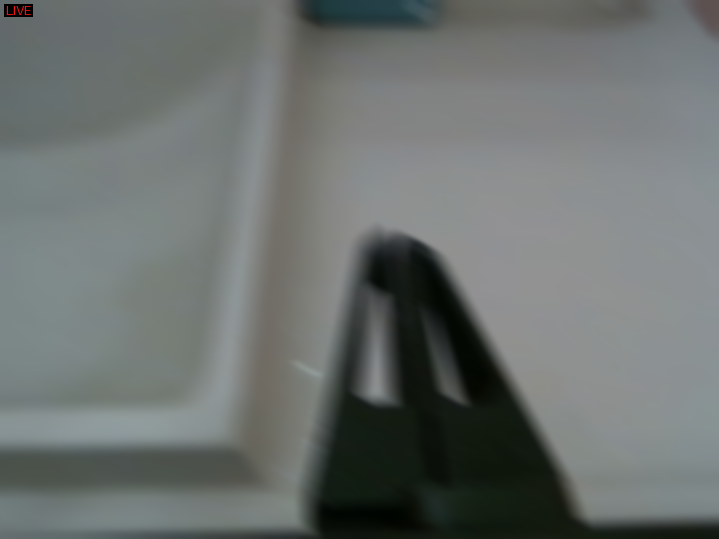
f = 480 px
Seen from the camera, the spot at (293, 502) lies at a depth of 23 cm.
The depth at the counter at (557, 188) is 33 cm.
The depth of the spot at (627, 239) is 31 cm.
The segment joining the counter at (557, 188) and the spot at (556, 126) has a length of 7 cm.
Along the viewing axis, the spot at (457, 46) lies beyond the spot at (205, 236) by 10 cm.
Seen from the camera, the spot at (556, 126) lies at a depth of 37 cm.
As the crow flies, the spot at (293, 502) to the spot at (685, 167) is 35 cm.
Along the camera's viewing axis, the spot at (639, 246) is 31 cm out.
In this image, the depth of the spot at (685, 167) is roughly 35 cm.
